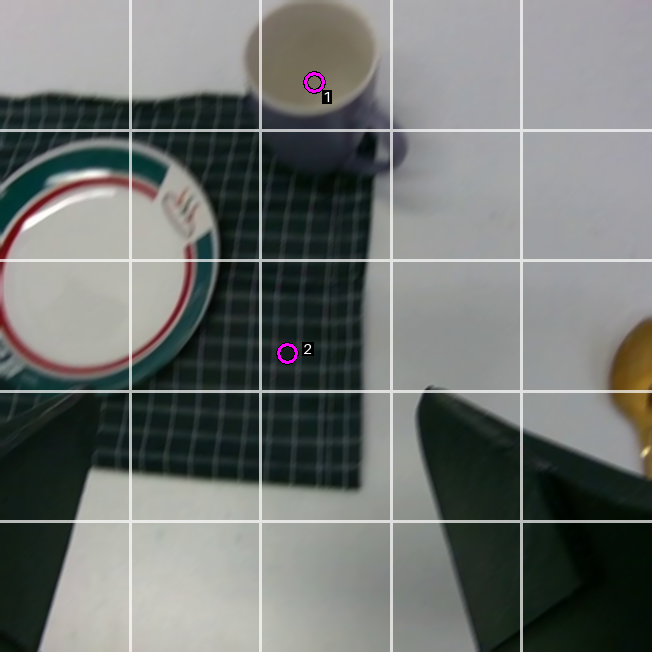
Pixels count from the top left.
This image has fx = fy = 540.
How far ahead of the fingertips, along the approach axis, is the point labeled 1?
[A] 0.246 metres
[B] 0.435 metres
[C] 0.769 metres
A

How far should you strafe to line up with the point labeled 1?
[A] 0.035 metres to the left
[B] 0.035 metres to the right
B

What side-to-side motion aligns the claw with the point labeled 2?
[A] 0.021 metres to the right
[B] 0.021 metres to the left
A

